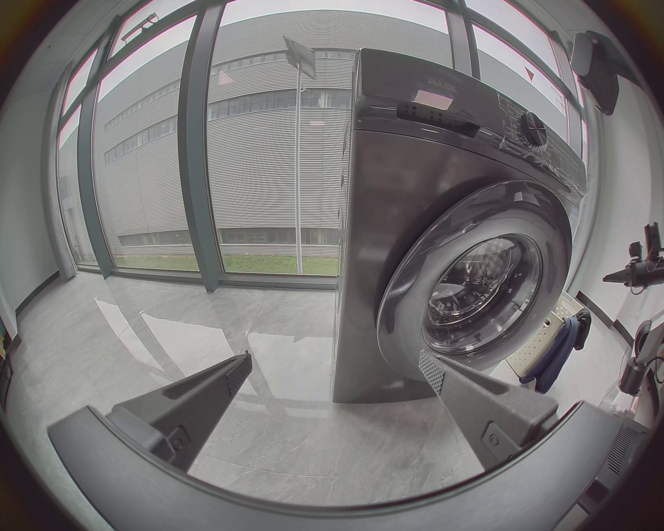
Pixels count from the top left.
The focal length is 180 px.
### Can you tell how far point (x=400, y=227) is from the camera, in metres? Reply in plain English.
From the viewpoint of this photo, point (x=400, y=227) is 0.243 m away.

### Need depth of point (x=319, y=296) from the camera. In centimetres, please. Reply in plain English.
Point (x=319, y=296) appears at a camera distance of 107.4 cm.

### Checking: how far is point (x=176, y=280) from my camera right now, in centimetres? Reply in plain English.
The z-distance from the camera to point (x=176, y=280) is 110.6 cm.

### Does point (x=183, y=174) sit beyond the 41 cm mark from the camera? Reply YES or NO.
YES.

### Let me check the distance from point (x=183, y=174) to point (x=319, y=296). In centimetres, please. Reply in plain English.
The Euclidean distance from point (x=183, y=174) to point (x=319, y=296) measures 104.0 cm.

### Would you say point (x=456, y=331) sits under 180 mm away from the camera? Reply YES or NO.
NO.

